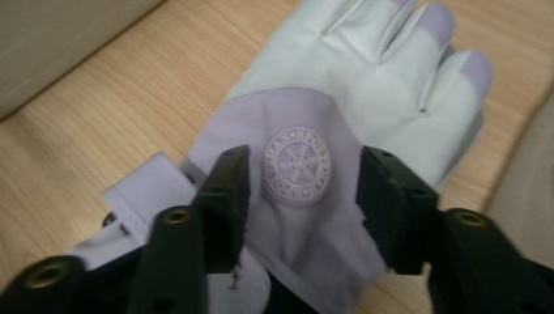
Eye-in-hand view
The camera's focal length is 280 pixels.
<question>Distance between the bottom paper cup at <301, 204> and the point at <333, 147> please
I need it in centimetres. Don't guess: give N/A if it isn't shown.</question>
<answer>N/A</answer>
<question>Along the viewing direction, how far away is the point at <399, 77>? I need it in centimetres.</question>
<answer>11.0cm</answer>
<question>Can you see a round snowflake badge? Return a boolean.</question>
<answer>True</answer>
